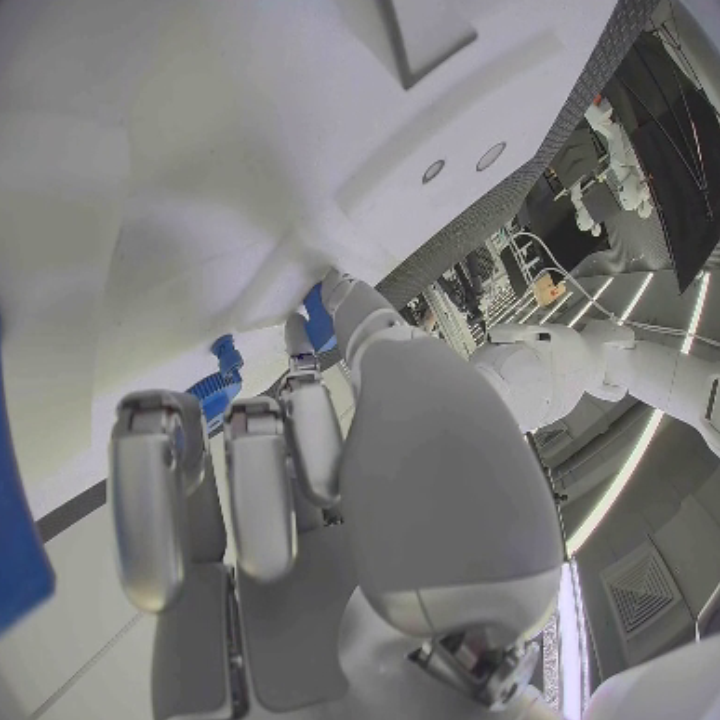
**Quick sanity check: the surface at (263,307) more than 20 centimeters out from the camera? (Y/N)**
N

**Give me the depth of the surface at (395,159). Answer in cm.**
about 8.6 centimeters

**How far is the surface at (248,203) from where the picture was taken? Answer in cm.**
about 6.3 centimeters

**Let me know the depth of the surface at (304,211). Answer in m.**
about 0.083 meters

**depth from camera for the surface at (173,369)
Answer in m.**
about 0.106 meters

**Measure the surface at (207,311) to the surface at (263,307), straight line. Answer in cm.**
about 3.6 centimeters

